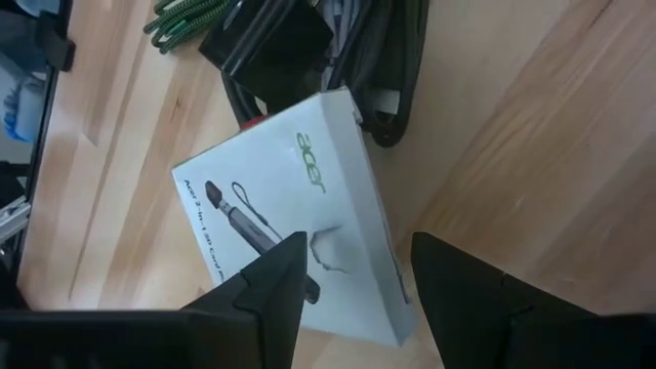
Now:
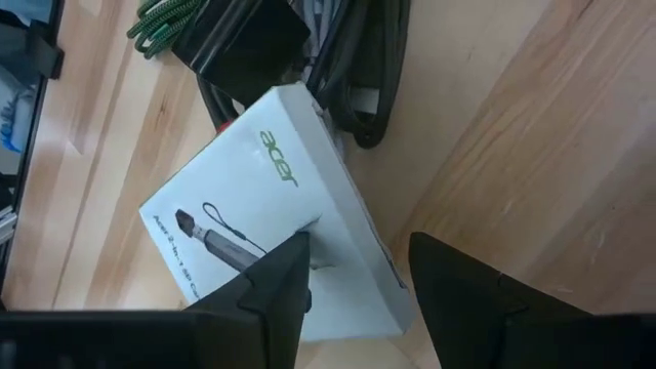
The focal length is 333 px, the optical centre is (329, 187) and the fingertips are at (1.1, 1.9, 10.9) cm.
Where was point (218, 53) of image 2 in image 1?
[248, 57]
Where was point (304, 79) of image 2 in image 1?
[326, 79]
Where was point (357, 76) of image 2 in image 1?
[377, 77]
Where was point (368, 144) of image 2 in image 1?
[387, 143]
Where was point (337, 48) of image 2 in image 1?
[360, 51]
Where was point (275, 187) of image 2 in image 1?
[304, 187]
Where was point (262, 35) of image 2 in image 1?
[290, 39]
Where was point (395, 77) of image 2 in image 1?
[413, 79]
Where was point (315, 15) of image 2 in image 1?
[334, 16]
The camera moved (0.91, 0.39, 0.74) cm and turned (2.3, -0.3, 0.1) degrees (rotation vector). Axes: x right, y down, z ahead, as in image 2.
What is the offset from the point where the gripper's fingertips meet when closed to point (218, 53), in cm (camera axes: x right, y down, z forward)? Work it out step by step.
Same point in image 1: (248, 57)
Lens distortion: small
Without the rotation = (248, 57) rotated by (-2.3, 0.3, -0.1) degrees = (251, 72)
Shift in x = 251 - 218 = 33 px
Pixels from centre = 251 - 329 = -78 px
Depth = (focal length * move right - pixels from centre * move ahead) / shift = (333 * 0.91 - (-78) * 0.74) / 33 = (303.03 - (-57.72)) / 33 = 360.75 / 33 = 10.9 cm
Right of the camera = (x - centre x) * depth / focal length = (218 - 329) * 10.9 / 333 = -3.6 cm
Down from the camera = (y - centre y) * depth / focal length = (53 - 187) * 10.9 / 333 = -4.4 cm
Offset = (right, down, depth) - fingertips = (-3.6, -4.4, 10.9) - (1.1, 1.9, 10.9) = (-4.7, -6.3, 0.0) cm
Between the fingers? no
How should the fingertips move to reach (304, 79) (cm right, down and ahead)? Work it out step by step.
Same point in image 1: (326, 79)
Lens distortion: small
Without the rotation = (326, 79) rotated by (-2.3, 0.3, -0.1) degrees = (328, 94)
Shift in x = 328 - 304 = 24 px
Pixels from centre = 328 - 329 = -1 px
Depth = (focal length * move right - pixels from centre * move ahead) / shift = (333 * 0.91 - (-1) * 0.74) / 24 = (303.03 - (-0.74)) / 24 = 303.77 / 24 = 12.7 cm
Right of the camera = (x - centre x) * depth / focal length = (304 - 329) * 12.7 / 333 = -1.0 cm
Down from the camera = (y - centre y) * depth / focal length = (79 - 187) * 12.7 / 333 = -4.1 cm
Offset = (right, down, depth) - fingertips = (-1.0, -4.1, 12.7) - (1.1, 1.9, 10.9) = (-2.1, -6.0, 1.8) cm
Between the fingers? no
